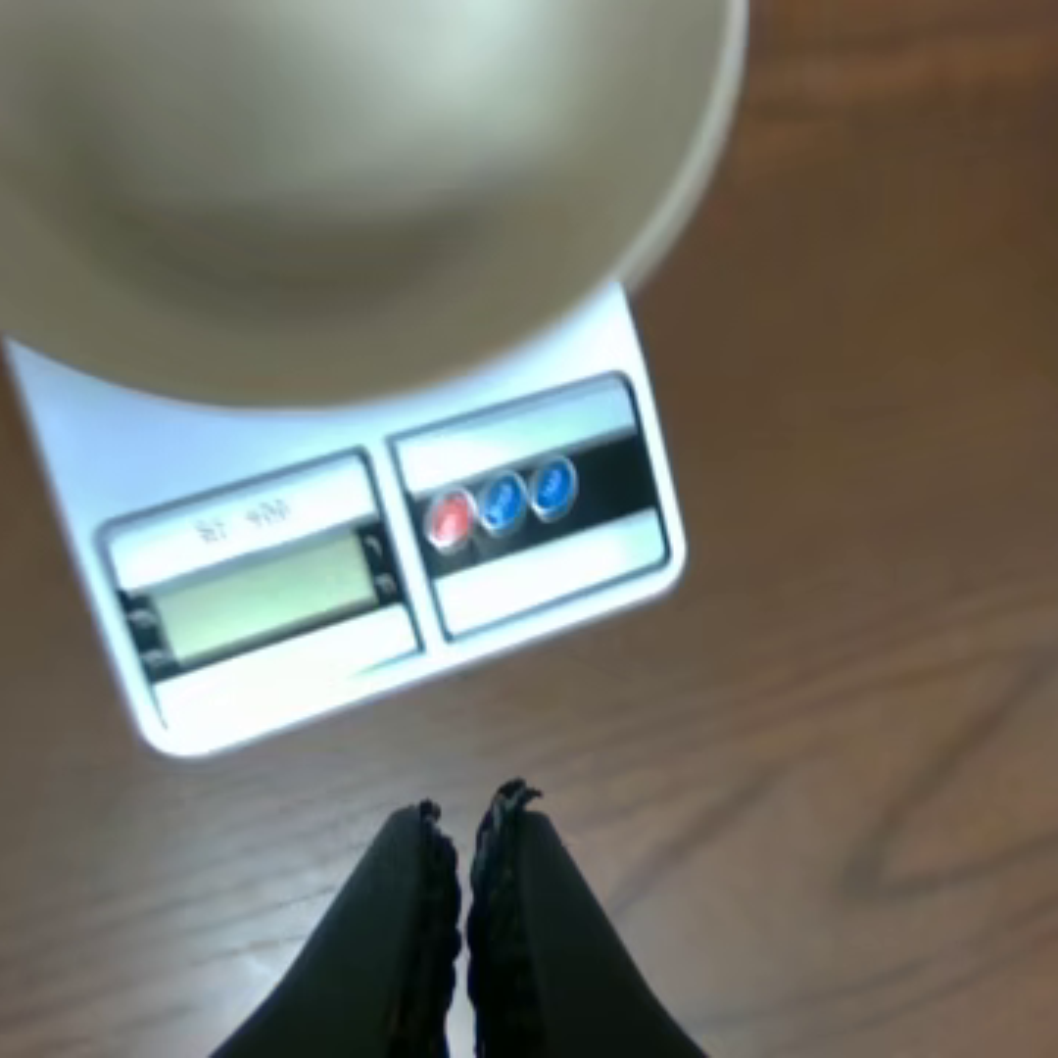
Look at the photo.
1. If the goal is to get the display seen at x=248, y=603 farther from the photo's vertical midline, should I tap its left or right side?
right
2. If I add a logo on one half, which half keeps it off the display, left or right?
right
